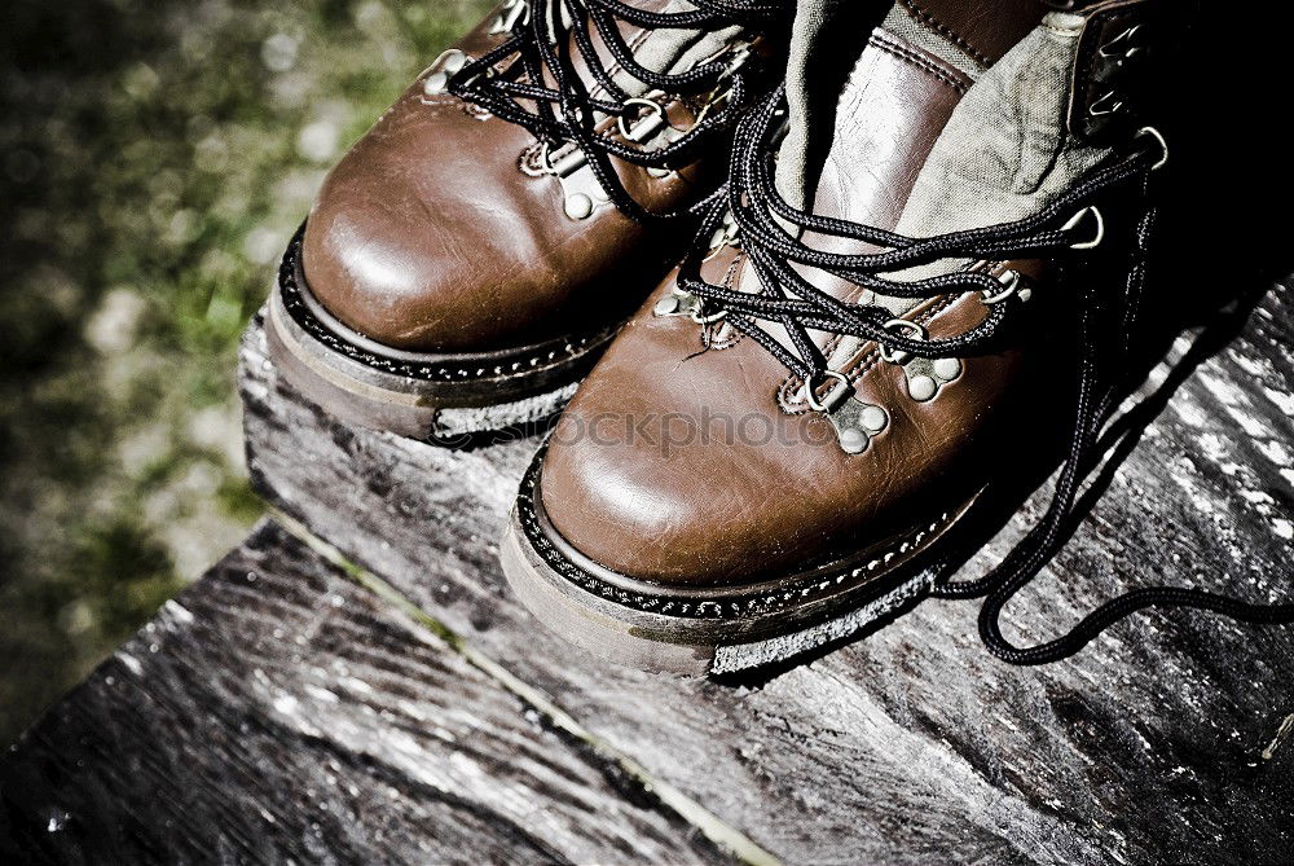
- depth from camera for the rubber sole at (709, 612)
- ~40.6cm
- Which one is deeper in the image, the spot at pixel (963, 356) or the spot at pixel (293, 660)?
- the spot at pixel (293, 660)
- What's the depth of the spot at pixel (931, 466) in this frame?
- ~40.6cm
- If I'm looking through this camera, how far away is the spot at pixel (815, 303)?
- ~39.8cm
